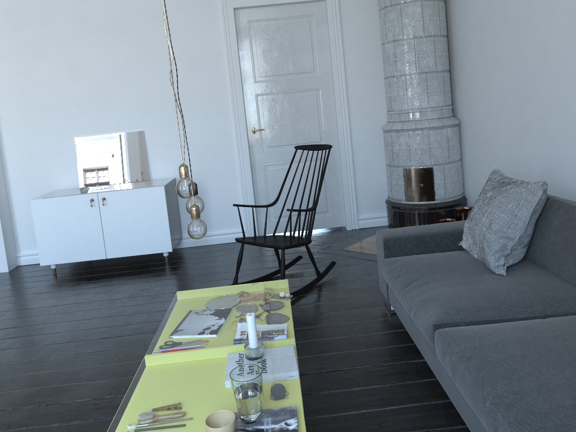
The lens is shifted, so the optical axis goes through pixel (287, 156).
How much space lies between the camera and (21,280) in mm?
4540

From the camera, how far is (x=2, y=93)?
16.1 ft

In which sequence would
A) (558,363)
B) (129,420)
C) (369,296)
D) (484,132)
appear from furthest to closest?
(129,420) > (484,132) > (369,296) > (558,363)

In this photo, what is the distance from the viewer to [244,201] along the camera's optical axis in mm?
5069

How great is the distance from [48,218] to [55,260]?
15.5 inches

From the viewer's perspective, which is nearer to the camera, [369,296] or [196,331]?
[369,296]

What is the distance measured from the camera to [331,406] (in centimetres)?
217

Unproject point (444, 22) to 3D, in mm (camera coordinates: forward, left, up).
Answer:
(4488, -1419, 1221)

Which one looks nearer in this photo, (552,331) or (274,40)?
(552,331)

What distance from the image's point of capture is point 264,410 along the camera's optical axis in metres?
9.68

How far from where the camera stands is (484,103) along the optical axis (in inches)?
159

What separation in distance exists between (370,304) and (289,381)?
7.68 m

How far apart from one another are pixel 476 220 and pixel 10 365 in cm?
277

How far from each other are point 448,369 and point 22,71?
4718mm

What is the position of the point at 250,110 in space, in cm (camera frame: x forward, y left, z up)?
(507, 38, 47)

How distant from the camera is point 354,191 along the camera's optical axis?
5.10m

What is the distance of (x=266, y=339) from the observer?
979cm

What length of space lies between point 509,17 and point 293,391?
8.79 meters

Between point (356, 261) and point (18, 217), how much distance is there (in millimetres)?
3428

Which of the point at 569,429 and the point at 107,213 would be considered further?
the point at 107,213

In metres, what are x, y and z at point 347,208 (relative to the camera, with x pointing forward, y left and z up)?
(5.12, -0.61, -0.54)

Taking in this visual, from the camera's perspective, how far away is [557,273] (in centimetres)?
241

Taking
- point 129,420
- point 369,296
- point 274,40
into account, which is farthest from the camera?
point 129,420
